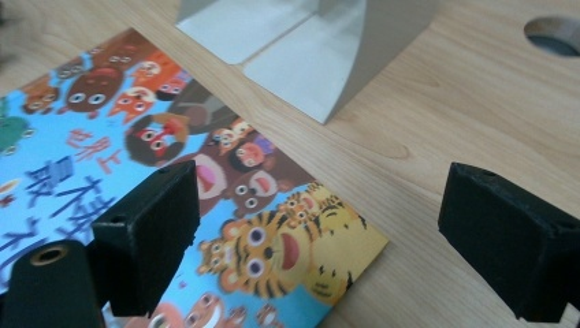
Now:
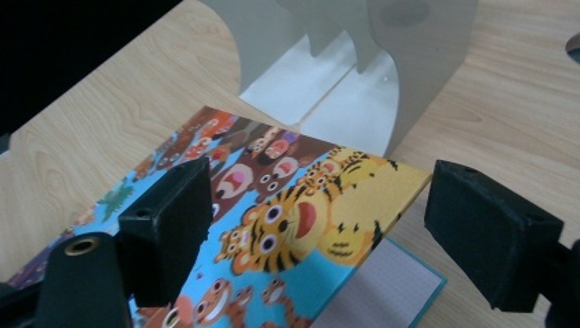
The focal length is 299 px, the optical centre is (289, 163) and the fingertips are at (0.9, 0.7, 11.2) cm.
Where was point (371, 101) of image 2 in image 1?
[327, 51]
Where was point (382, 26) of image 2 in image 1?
out of view
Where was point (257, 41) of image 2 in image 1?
out of view
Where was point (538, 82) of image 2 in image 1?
[496, 57]
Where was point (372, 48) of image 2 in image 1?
out of view
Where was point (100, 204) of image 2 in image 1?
out of view
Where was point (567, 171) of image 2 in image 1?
[514, 144]
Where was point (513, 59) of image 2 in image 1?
[475, 32]
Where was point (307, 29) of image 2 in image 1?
out of view
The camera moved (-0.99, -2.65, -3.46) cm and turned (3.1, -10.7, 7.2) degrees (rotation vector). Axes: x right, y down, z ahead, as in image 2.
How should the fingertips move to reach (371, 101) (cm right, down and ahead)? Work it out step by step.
Same point in image 1: (327, 51)
Lens distortion: small
With the camera's turn undone = (327, 51) rotated by (-3.1, 10.7, -7.2) degrees = (370, 58)
Parallax in y = 58 − 101 = -43 px
Pixels from centre = 58 − 163 = -105 px
Depth = (focal length × move down − pixels from centre × move ahead) ÷ parallax = (299 × (-2.65) − (-105) × (-3.46)) ÷ (-43) = (-792.35 − 363.3) ÷ (-43) = -1155.65 ÷ (-43) = 26.9 cm
Right of the camera = (x − centre x) × depth ÷ focal length = (371 − 289) × 26.9 ÷ 299 = 7.4 cm
Down from the camera = (y − centre y) × depth ÷ focal length = (101 − 163) × 26.9 ÷ 299 = -5.6 cm
From the fingertips = (right, down, depth) − fingertips = (7.4, -5.6, 26.9) − (0.9, 0.7, 11.2) = (6.5, -6.3, 15.7) cm
Between the fingers? no
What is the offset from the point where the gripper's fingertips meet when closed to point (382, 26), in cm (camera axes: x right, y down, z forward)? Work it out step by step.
Same point in image 1: out of view, so can't triangulate
Depth ≈ 13.5 cm
Right of the camera = (x − centre x) × depth ÷ focal length = (382 − 289) × 13.5 ÷ 299 = 4.2 cm
Down from the camera = (y − centre y) × depth ÷ focal length = (26 − 163) × 13.5 ÷ 299 = -6.2 cm
From the fingertips = (right, down, depth) − fingertips = (4.2, -6.2, 13.5) − (0.9, 0.7, 11.2) = (3.3, -6.9, 2.3) cm
Between the fingers? no
